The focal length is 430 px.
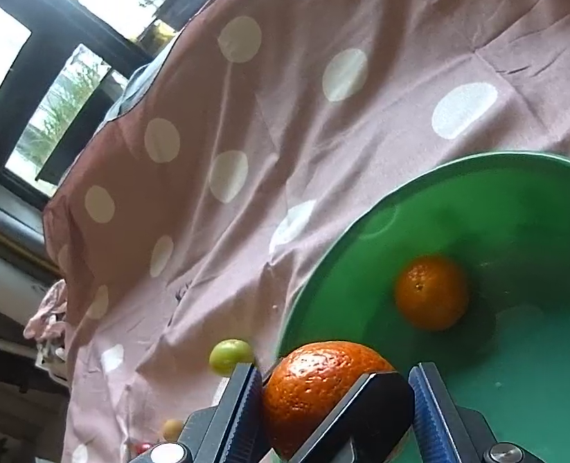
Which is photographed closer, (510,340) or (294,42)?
(510,340)

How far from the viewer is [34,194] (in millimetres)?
1407

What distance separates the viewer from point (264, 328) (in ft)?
1.23

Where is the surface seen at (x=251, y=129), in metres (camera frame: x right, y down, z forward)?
(-0.046, -0.133, 0.550)

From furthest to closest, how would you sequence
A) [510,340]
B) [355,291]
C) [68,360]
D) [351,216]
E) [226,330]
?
[68,360] > [226,330] > [351,216] > [355,291] > [510,340]

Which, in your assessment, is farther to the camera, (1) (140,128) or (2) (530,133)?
(1) (140,128)

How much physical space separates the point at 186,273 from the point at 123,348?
0.17m

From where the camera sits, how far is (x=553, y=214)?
7.66 inches

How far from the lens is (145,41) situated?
1.20 meters

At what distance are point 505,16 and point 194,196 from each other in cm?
47.0

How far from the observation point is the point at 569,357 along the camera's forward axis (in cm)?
17.7

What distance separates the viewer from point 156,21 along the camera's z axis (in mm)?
1206

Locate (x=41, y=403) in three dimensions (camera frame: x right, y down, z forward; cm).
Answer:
(-130.1, 85.0, 184.0)

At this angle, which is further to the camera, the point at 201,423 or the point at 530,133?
the point at 530,133

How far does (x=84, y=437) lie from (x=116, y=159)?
17.63 inches

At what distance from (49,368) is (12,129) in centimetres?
86.7

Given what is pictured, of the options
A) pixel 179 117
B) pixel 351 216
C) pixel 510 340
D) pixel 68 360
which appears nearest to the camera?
pixel 510 340

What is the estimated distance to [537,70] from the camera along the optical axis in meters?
0.30

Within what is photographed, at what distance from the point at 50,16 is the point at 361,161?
1.12 metres

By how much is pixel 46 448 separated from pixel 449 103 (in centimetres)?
237.9

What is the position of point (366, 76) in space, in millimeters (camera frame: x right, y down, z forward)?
(88, -176, 454)

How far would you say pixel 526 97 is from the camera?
29.3cm

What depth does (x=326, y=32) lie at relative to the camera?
0.49m
